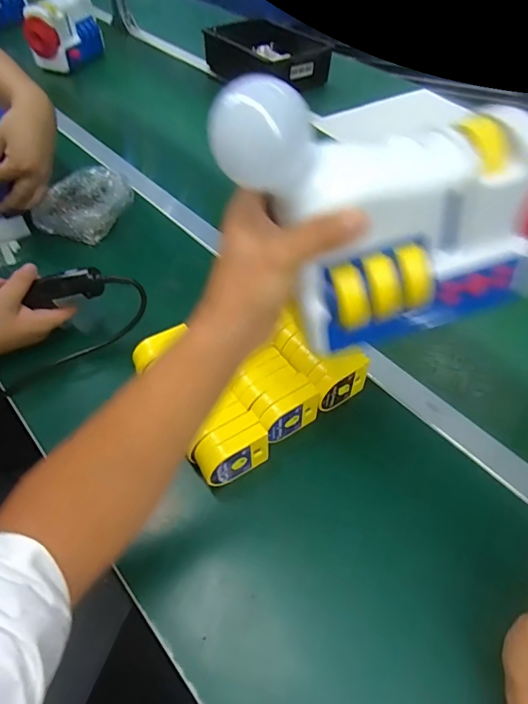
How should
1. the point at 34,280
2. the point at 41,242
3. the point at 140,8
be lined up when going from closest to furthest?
the point at 34,280 < the point at 41,242 < the point at 140,8

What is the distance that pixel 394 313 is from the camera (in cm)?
32.6

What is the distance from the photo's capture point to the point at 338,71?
108.4 cm

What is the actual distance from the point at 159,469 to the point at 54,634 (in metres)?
0.113

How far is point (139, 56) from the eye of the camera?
1.230 metres

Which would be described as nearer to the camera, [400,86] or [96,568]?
[96,568]

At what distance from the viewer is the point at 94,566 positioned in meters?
0.330

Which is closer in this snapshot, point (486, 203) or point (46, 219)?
point (486, 203)

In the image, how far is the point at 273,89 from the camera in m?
0.255

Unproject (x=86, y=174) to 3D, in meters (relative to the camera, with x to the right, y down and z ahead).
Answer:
(-0.304, -0.303, 0.768)

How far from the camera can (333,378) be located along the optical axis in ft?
1.598

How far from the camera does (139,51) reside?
122.5 cm

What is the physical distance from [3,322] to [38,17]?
0.894m

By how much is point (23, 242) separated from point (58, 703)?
0.608m

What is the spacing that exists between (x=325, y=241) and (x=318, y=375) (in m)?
0.230

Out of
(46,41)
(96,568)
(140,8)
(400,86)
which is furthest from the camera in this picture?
(140,8)

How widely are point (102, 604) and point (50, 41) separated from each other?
1.173 meters

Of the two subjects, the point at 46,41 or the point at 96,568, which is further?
the point at 46,41

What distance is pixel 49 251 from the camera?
0.705m

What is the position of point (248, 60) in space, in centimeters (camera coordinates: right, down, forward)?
(-3.7, -70.8, 109.0)

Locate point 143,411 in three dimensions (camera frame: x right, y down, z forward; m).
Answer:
(-0.082, 0.040, 0.306)

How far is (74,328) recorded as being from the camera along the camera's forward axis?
0.606 metres

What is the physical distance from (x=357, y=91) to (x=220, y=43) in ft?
1.176
